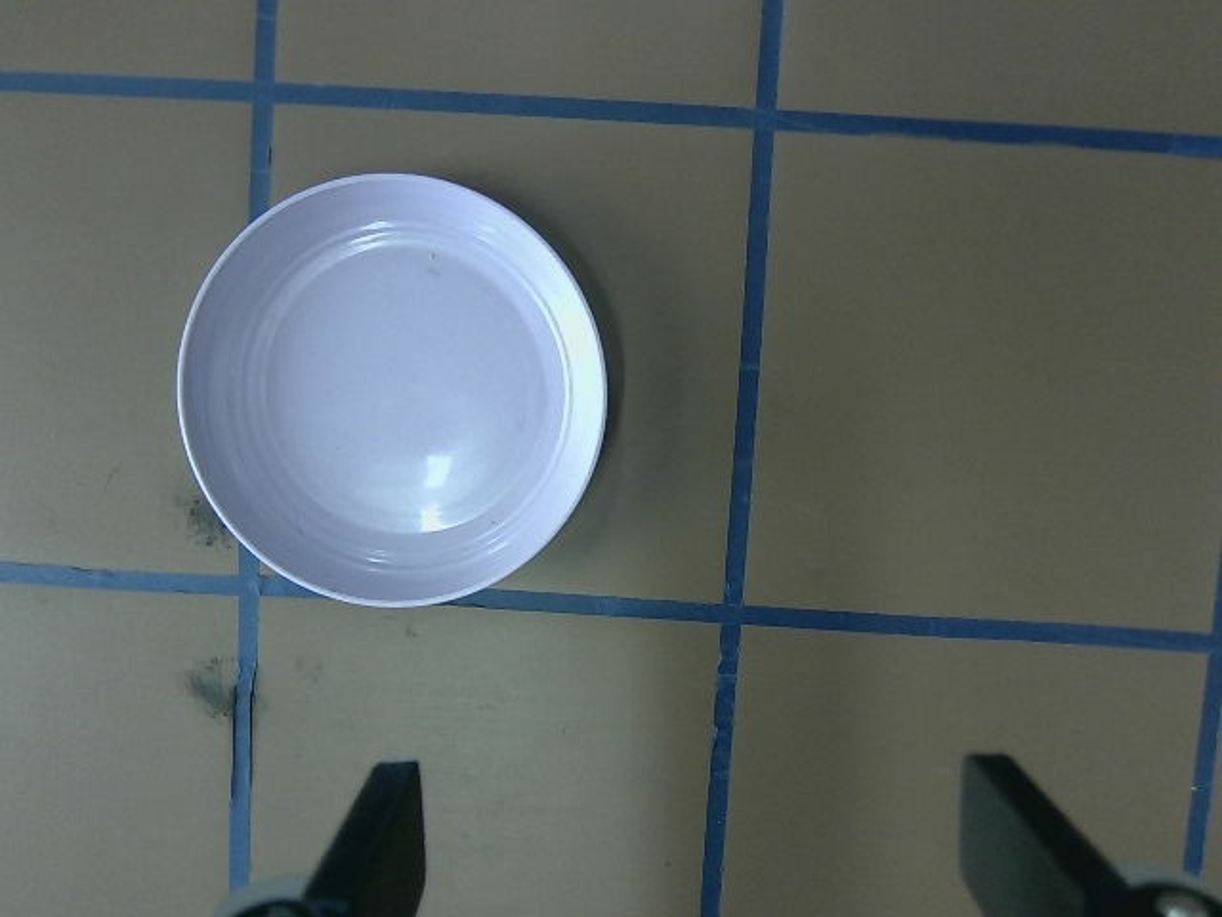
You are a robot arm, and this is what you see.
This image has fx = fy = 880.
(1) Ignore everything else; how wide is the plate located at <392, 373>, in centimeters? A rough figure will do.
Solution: 20 centimeters
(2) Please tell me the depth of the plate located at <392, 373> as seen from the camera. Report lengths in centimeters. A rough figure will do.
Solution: 43 centimeters
